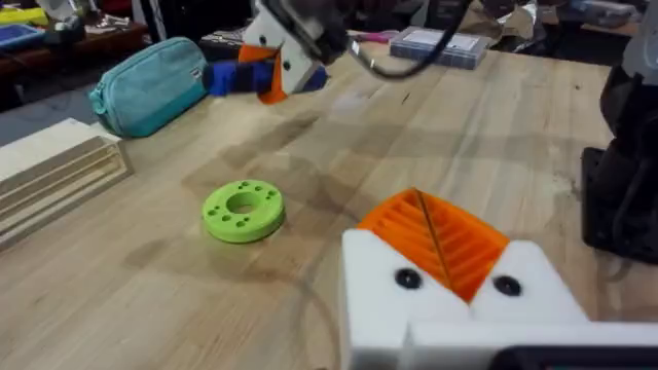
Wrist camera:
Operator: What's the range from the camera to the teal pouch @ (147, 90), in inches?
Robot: 22 inches.
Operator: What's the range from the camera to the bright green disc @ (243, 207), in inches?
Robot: 17 inches.
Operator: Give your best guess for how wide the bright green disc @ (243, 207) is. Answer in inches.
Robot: 3 inches.
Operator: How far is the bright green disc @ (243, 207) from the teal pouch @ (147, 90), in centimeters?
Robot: 28 centimeters.
